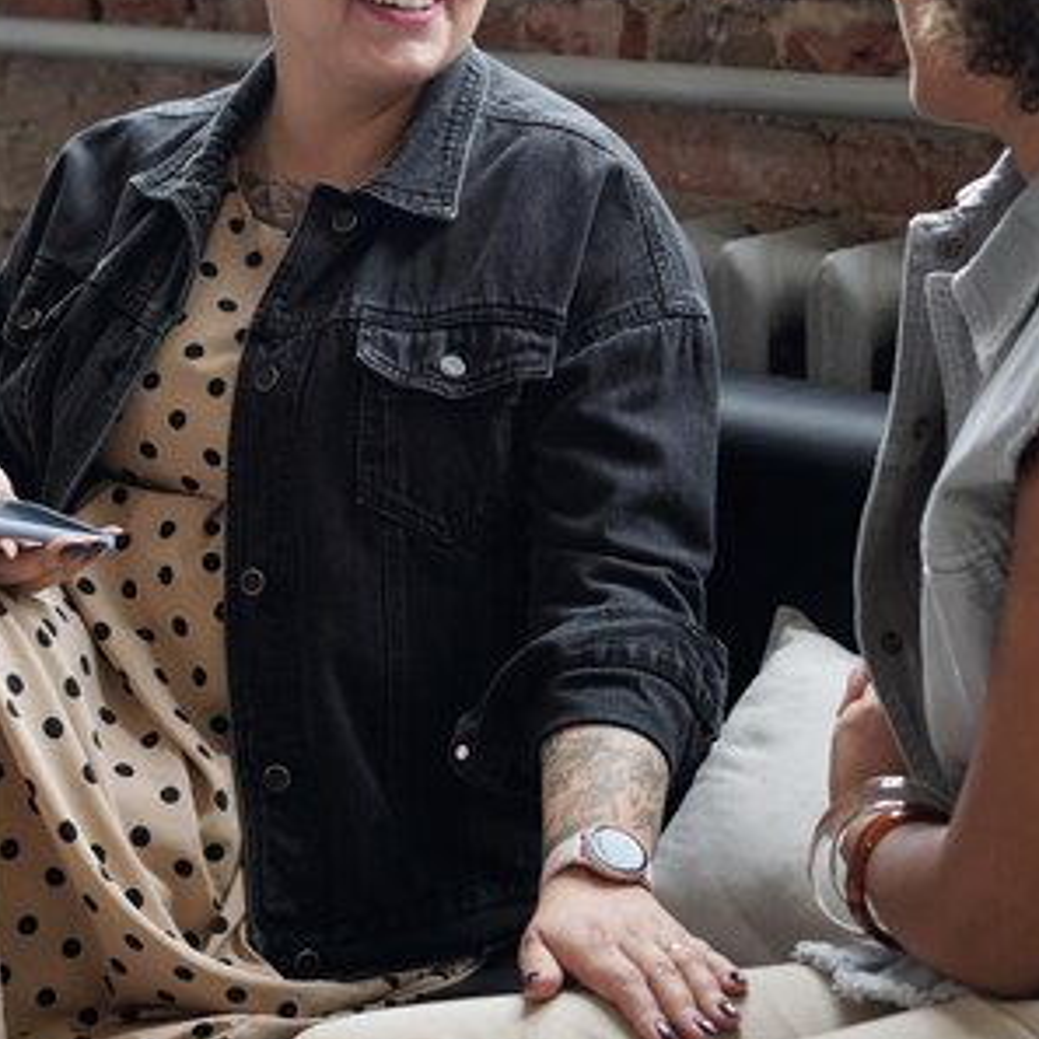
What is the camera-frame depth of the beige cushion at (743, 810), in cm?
217.2
